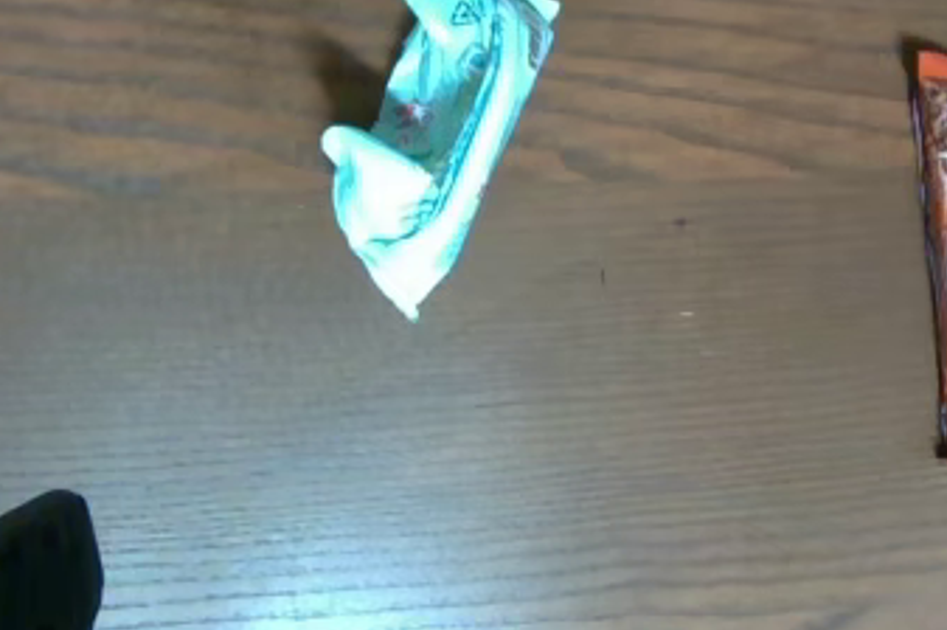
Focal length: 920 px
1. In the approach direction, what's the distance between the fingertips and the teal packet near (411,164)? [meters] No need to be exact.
0.19
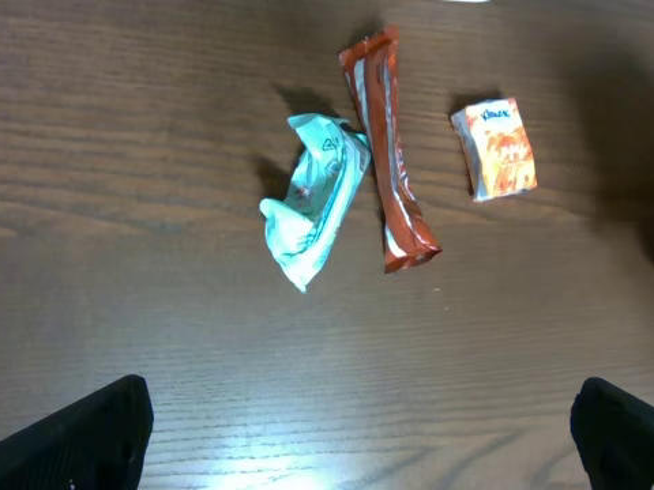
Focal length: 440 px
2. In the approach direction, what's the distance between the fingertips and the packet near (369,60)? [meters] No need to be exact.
0.27
